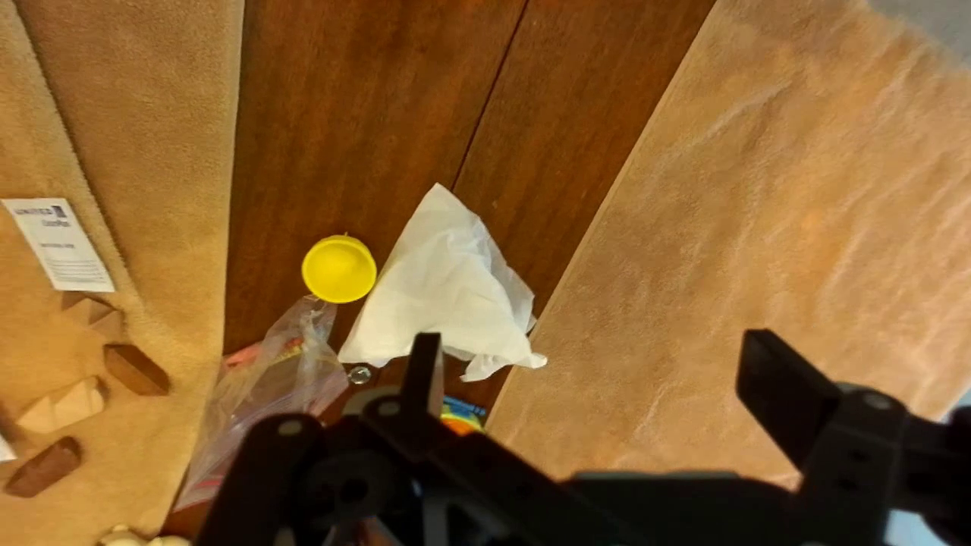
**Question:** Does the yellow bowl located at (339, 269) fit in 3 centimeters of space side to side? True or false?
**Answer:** false

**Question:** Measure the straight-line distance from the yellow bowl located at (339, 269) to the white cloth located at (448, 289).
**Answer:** 10.1 centimeters

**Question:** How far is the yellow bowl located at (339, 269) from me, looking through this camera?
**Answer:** 47.6 centimeters

